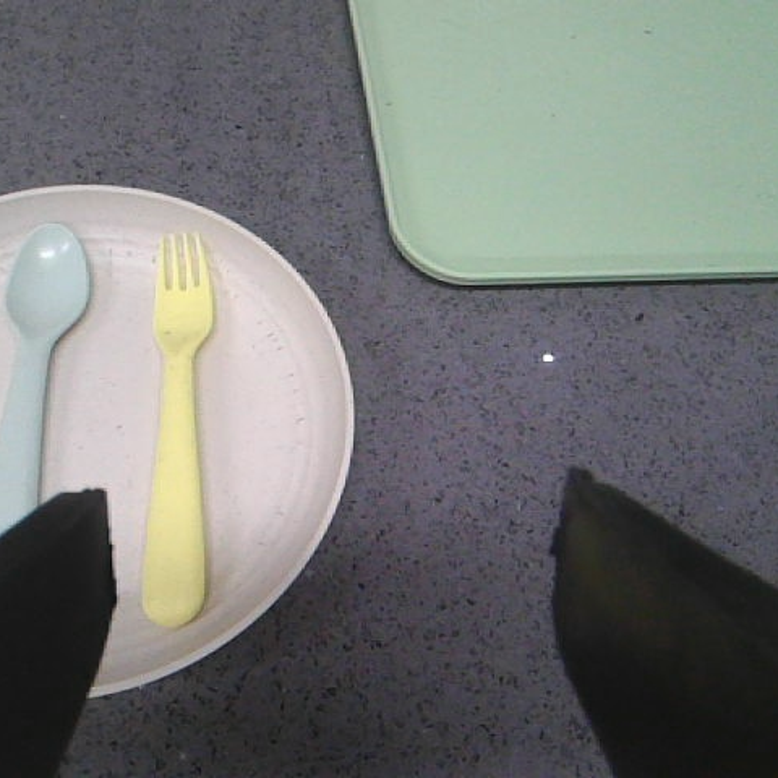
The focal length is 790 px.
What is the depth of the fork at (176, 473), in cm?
32.6
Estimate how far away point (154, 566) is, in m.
0.281
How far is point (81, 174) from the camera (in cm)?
37.3
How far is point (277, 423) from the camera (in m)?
0.323
